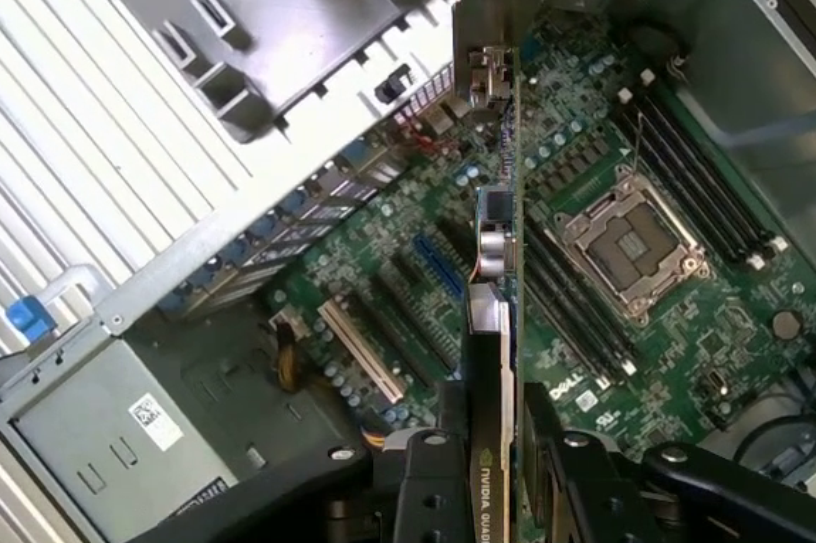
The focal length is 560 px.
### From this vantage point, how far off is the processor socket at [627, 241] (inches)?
15.6

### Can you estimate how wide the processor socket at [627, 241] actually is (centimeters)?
7.5

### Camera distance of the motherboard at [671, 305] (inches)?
15.7

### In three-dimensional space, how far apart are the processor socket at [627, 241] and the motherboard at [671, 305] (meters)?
0.056

